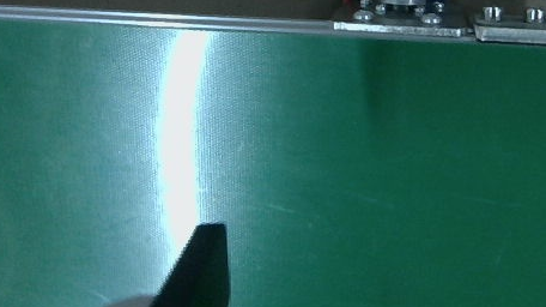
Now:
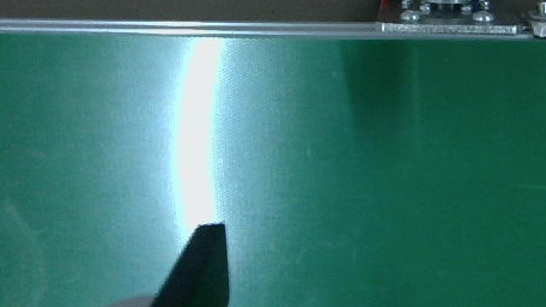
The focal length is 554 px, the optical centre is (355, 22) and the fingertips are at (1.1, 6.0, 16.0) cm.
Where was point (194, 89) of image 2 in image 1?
[175, 82]
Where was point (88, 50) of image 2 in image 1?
[76, 40]
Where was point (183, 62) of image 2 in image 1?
[166, 55]
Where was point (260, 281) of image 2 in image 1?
[249, 280]
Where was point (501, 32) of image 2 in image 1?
[446, 35]
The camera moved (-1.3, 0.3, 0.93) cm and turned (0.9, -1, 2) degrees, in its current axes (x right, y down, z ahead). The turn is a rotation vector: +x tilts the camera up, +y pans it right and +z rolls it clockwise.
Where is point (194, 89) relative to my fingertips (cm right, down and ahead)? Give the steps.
Match in image 1: (175, 82)
Lens distortion: small
With the camera's turn undone = (175, 82) rotated by (-0.9, 1, -2) degrees = (188, 97)
Disparity in y = 97 − 89 = 8 px, too small to triangulate
Estimated depth ≈ 20.0 cm
Right of the camera = (x − centre x) × depth ÷ focal length = (194 − 355) × 20.0 ÷ 554 = -5.8 cm
Down from the camera = (y − centre y) × depth ÷ focal length = (89 − 22) × 20.0 ÷ 554 = 2.4 cm
Offset = (right, down, depth) − fingertips = (-5.8, 2.4, 20.0) − (1.1, 6.0, 16.0) = (-6.9, -3.6, 4.0) cm
Between the fingers? no
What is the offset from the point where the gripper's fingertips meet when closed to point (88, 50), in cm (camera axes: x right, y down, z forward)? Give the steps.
Match in image 1: (76, 40)
Lens distortion: small
With the camera's turn undone = (76, 40) rotated by (-0.9, 1, -2) degrees = (89, 58)
Disparity in y = 58 − 50 = 8 px, too small to triangulate
Estimated depth ≈ 20.2 cm
Right of the camera = (x − centre x) × depth ÷ focal length = (88 − 355) × 20.2 ÷ 554 = -9.7 cm
Down from the camera = (y − centre y) × depth ÷ focal length = (50 − 22) × 20.2 ÷ 554 = 1.0 cm
Offset = (right, down, depth) − fingertips = (-9.7, 1.0, 20.2) − (1.1, 6.0, 16.0) = (-10.8, -5.0, 4.2) cm
Between the fingers? no
